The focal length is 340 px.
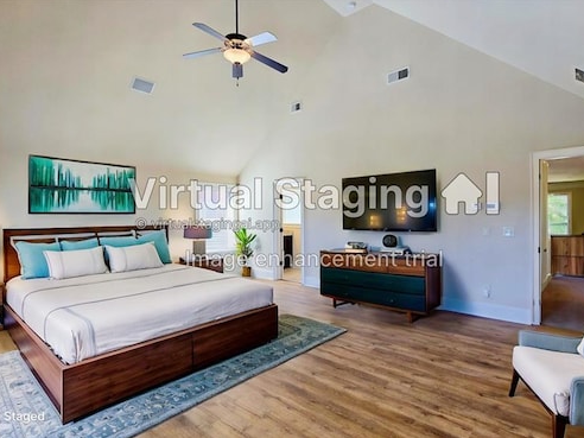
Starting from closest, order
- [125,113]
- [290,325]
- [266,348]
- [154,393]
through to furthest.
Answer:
[154,393] → [266,348] → [290,325] → [125,113]

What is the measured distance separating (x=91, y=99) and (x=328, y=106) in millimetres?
3524

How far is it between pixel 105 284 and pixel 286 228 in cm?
571

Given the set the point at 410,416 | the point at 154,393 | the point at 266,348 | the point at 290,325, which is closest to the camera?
the point at 410,416

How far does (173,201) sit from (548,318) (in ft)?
20.7

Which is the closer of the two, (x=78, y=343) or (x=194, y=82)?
(x=78, y=343)

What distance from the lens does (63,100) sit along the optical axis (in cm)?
448

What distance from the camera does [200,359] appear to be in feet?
10.1

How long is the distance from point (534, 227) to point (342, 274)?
2.58 metres

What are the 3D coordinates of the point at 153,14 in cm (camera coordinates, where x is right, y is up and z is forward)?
(-157, 234, 398)

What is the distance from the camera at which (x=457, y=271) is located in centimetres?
459

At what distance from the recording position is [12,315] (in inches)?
152

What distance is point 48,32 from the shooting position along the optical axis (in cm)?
367

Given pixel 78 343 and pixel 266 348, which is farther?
pixel 266 348

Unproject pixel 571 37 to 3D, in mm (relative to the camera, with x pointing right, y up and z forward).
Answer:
(2119, 1374, 2399)

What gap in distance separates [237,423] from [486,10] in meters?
3.65

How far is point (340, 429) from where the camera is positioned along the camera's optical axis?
7.21 ft

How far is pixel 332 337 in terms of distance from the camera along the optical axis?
3805 mm

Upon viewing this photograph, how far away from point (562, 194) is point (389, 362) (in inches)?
354

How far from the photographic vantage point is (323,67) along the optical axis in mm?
5559

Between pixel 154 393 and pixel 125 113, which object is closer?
pixel 154 393

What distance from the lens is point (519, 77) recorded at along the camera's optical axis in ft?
12.9

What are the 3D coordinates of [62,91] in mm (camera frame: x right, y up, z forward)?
(-2811, 1564, 4363)
